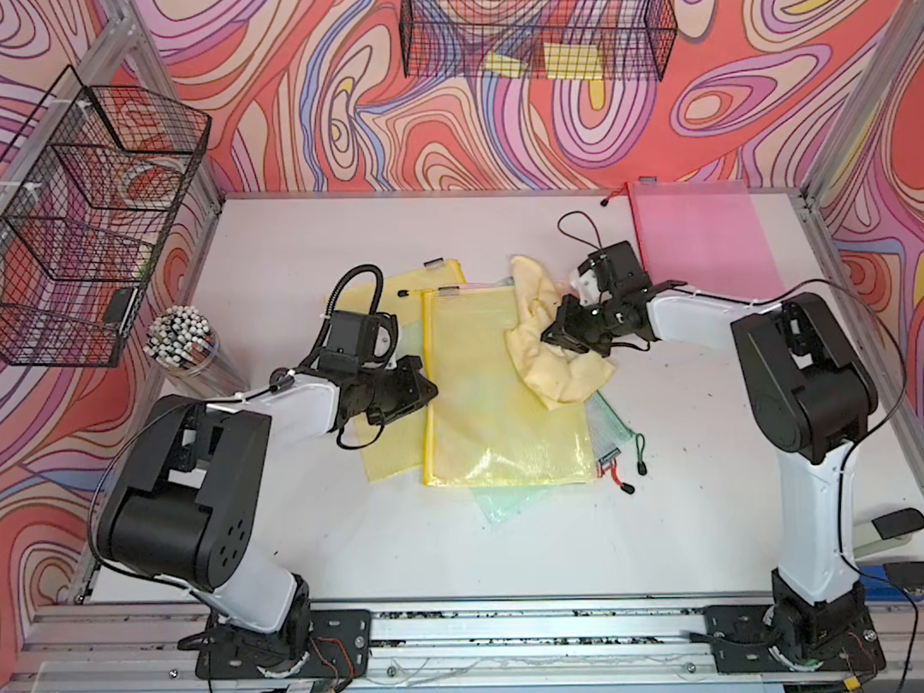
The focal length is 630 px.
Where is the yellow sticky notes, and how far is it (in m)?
(564, 64), 0.845 m
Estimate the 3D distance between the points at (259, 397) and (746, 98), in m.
0.959
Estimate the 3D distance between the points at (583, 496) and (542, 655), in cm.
19.9
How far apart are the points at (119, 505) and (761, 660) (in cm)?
71.5
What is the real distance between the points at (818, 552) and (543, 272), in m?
0.575
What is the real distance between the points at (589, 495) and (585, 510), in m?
0.021
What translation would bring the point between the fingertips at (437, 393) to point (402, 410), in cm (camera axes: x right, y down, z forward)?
-4.0, 0.3, -9.2
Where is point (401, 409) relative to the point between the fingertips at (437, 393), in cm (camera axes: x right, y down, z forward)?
-4.1, 0.1, -9.4
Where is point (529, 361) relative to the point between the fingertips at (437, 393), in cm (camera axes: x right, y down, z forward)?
14.0, -4.2, 3.7
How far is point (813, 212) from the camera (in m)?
1.268
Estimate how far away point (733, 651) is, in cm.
74.2
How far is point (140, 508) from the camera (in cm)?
46.1
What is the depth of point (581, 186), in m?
1.266
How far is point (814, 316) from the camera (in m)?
0.589
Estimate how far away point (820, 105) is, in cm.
112.3
